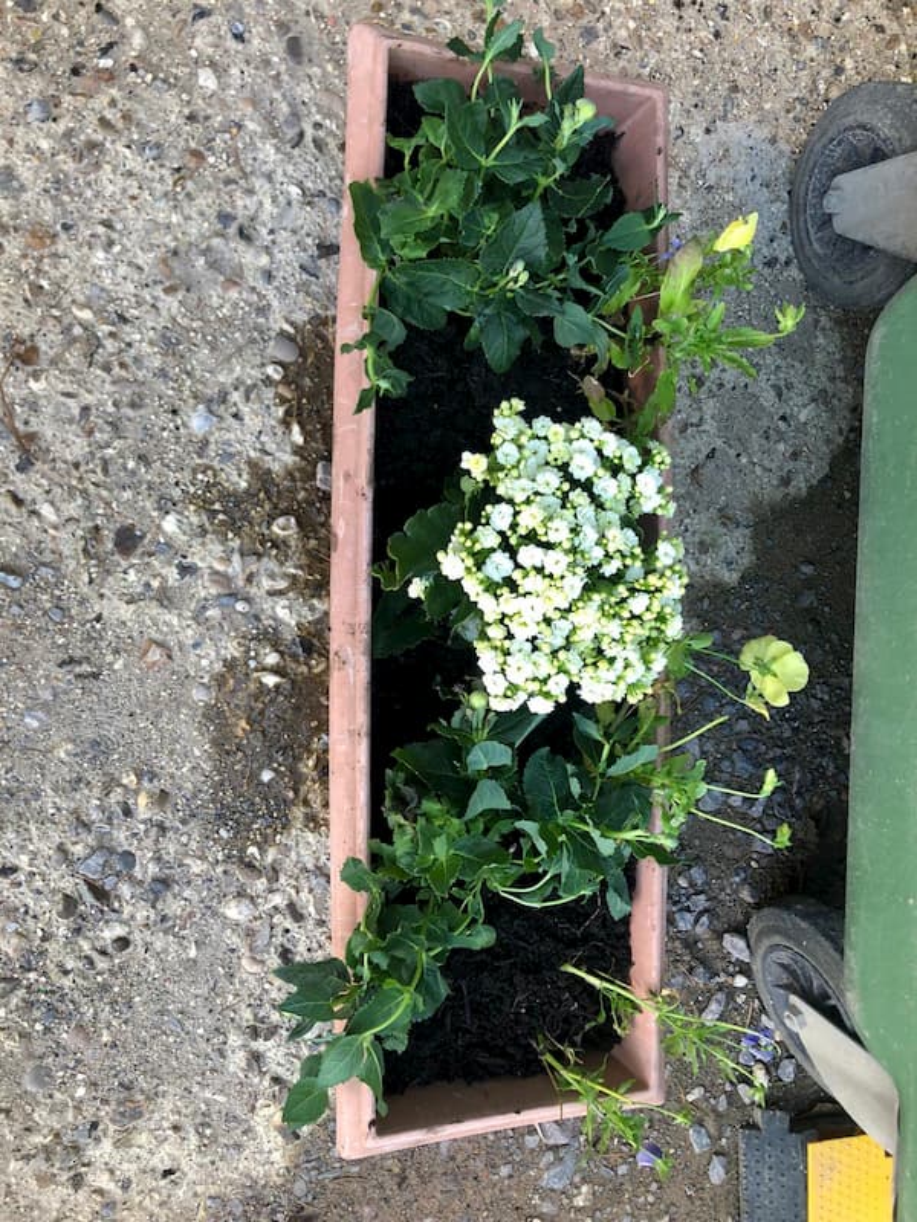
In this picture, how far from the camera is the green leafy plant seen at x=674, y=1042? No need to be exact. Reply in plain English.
The camera is 0.84 meters from the green leafy plant seen at x=674, y=1042.
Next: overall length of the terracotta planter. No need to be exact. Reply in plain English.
Approximately 0.65 meters.
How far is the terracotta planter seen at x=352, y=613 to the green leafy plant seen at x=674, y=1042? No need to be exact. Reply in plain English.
Just about 0.35 meters.
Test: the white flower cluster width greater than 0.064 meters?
Yes
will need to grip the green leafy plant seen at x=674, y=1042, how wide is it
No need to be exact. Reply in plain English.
About 0.12 meters.
